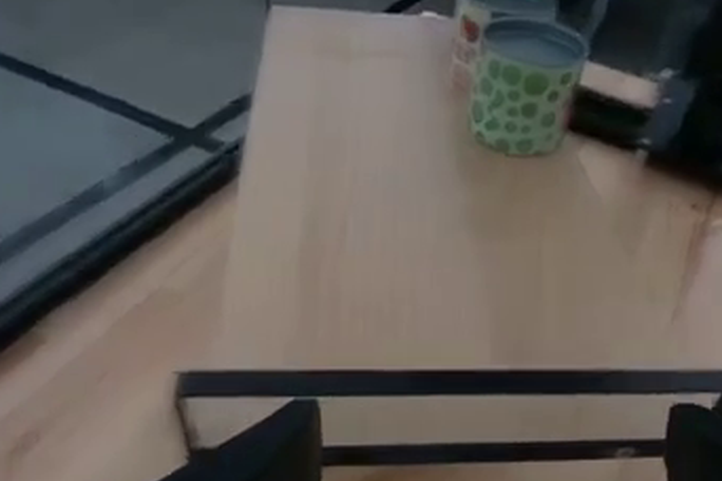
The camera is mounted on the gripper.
To center the green-patterned can at pixel x=533, y=58 on the tool axis, the gripper moves 37 mm to the right and 64 mm up.
Along the tool axis, the green-patterned can at pixel x=533, y=58 sits beyond the tool tip by 310 mm.
